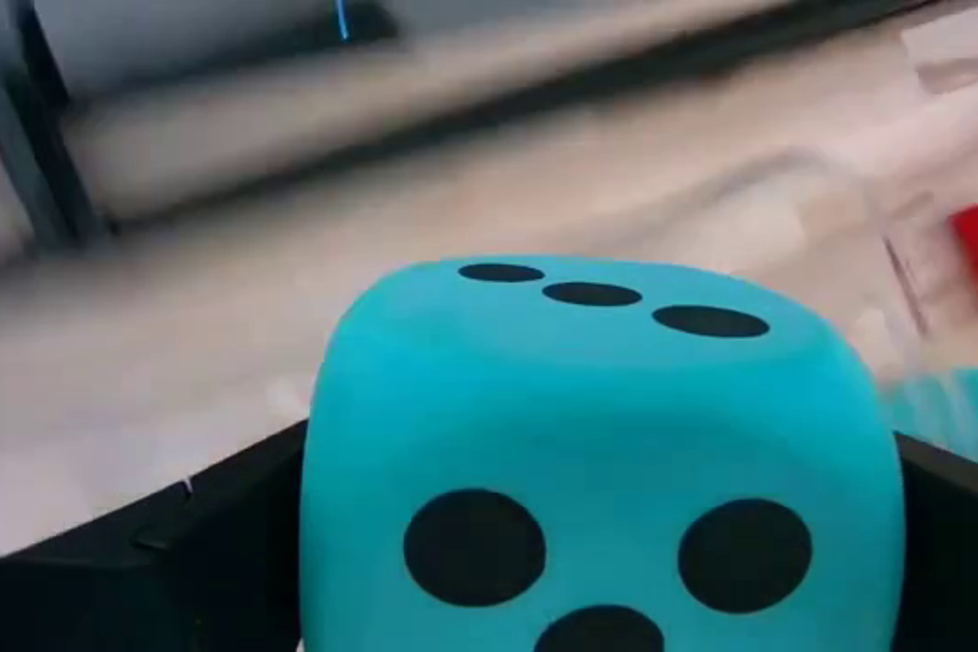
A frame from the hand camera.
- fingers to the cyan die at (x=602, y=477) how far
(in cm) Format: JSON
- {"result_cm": 3.9}
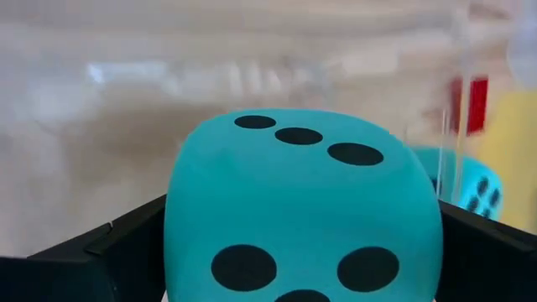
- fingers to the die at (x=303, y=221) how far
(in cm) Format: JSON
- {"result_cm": 4.6}
